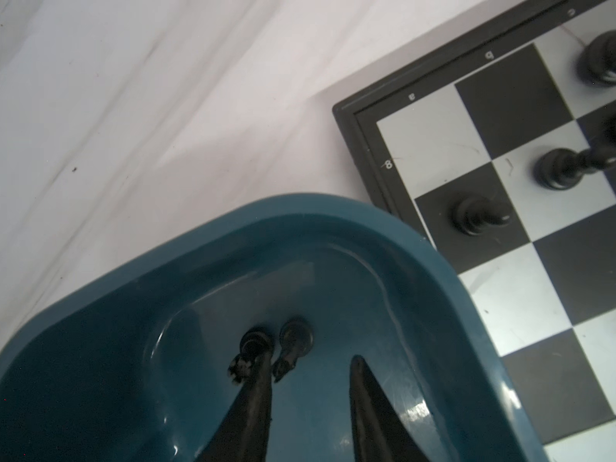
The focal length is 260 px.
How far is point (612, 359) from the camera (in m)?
0.10
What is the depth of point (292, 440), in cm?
13.3
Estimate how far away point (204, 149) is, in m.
0.15
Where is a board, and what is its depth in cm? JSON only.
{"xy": [573, 280], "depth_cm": 10.6}
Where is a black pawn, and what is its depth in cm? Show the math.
Pixel: (477, 214)
Edge pixels: (453, 222), (507, 204)
Size in the image = sqrt((507 - 453)**2 + (222 - 204)**2) = 57 px
Actual size ~ 2.0 cm
Depth = focal length * actual size / size in the image = 260 * 2.0 / 57 = 9.1 cm
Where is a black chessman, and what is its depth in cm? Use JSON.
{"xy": [611, 60], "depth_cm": 9.8}
